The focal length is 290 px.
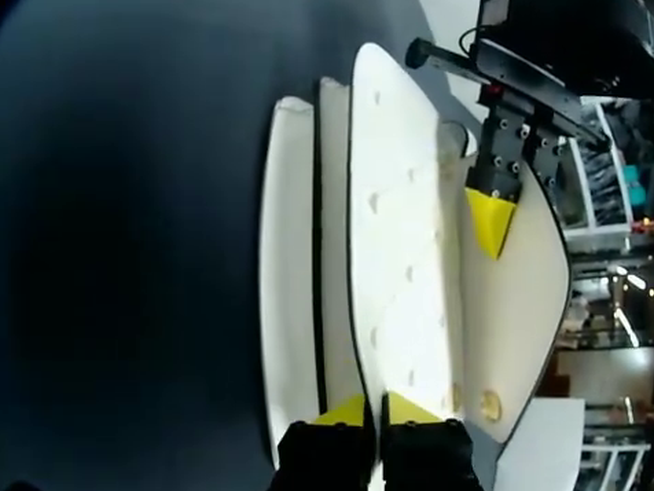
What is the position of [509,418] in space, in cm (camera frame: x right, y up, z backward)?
(9.5, -9.1, -11.2)

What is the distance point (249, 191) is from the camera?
0.441 ft

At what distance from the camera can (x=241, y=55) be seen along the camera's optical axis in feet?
0.454

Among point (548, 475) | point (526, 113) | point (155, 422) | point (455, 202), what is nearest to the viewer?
point (155, 422)

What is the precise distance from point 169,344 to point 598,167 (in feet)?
8.972

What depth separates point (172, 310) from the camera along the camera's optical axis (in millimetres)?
102

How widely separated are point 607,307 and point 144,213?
14.592 ft

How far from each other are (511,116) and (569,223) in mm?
2601

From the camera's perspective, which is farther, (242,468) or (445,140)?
(445,140)

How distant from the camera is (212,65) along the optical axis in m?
0.126

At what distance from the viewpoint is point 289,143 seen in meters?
0.153

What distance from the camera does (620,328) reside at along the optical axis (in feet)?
7.281

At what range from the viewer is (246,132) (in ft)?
0.450

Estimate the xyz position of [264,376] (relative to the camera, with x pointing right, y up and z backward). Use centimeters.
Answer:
(-3.0, -5.8, -12.1)

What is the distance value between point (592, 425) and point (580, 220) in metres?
2.058

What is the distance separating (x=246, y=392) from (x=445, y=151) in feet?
0.555

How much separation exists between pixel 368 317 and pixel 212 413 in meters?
0.079

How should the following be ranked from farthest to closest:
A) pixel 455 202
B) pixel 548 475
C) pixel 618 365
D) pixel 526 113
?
pixel 618 365 → pixel 548 475 → pixel 455 202 → pixel 526 113

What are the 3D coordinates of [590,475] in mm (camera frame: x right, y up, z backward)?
(2651, -2332, -1309)

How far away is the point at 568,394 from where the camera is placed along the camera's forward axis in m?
2.595

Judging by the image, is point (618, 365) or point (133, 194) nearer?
point (133, 194)

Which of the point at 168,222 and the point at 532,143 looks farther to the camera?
the point at 532,143

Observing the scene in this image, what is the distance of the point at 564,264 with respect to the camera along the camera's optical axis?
93 millimetres
